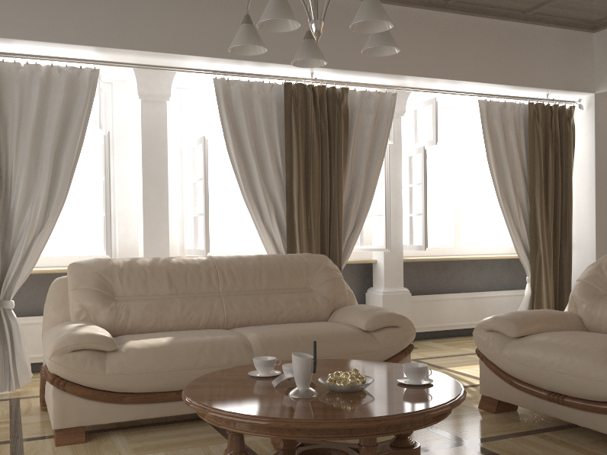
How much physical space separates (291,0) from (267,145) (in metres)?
1.09

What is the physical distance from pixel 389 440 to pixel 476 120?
4744mm

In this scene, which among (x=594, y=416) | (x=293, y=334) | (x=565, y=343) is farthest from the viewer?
(x=293, y=334)

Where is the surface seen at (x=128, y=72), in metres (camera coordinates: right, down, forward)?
(-1.35, -1.19, 5.22)

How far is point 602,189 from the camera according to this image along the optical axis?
250 inches

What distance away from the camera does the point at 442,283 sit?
22.0 ft

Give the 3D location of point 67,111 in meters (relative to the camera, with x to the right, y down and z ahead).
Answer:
(-1.62, -0.79, 4.64)

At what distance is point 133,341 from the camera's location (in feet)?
11.6

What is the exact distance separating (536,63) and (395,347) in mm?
3339

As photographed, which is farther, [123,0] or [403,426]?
[123,0]

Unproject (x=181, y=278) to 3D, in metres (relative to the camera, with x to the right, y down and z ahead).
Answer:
(-0.75, 0.32, 4.15)

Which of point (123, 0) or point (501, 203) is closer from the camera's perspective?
point (123, 0)

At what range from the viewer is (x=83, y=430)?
131 inches

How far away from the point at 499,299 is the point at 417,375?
171 inches

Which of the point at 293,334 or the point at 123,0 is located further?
the point at 123,0

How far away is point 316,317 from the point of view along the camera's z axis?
4.39 m

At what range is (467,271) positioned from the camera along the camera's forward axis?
6.82 metres

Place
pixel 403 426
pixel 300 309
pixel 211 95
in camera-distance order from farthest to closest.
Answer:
pixel 211 95
pixel 300 309
pixel 403 426

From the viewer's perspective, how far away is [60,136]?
15.2 feet

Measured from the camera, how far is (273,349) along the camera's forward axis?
3704 mm

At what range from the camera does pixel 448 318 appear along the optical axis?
6580 millimetres

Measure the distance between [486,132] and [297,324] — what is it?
292 centimetres

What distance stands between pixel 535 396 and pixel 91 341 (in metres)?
2.29
